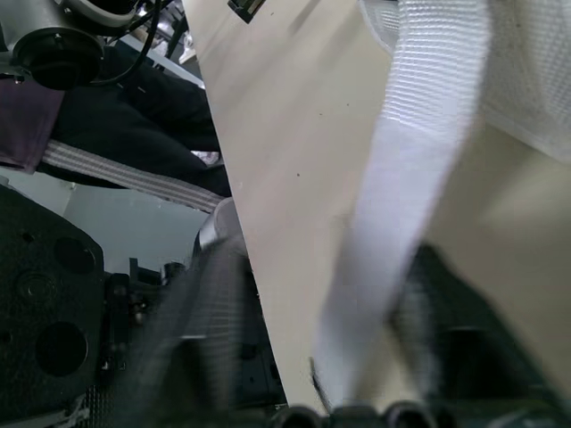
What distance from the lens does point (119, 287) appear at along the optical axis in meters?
0.240

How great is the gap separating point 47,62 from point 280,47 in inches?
7.63

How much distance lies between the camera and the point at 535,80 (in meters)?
0.080

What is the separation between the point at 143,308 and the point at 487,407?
0.239 m

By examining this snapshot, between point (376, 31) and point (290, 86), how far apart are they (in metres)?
0.067

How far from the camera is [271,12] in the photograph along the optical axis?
0.239 metres

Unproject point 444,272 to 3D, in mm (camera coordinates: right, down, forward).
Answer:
(39, 13, 85)

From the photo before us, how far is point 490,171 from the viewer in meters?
0.099

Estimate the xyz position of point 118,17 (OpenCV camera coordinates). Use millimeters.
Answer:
(-134, -159, 273)

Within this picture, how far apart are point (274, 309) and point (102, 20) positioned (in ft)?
0.872

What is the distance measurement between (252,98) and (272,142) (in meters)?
0.047

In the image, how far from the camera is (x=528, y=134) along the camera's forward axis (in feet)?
0.303

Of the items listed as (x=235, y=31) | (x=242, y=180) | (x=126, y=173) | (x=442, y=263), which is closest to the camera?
(x=442, y=263)

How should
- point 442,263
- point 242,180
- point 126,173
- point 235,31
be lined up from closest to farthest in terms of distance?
point 442,263
point 242,180
point 235,31
point 126,173

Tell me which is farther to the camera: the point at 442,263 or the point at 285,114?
the point at 285,114

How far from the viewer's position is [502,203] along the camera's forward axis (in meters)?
0.096

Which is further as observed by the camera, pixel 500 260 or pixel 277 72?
pixel 277 72

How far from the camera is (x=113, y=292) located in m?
0.230

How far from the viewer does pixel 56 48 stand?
264 millimetres

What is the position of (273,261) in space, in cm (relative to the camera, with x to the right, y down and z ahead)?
(-0.6, 2.1, 16.4)

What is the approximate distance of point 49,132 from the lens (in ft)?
2.437

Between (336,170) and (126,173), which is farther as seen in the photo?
(126,173)
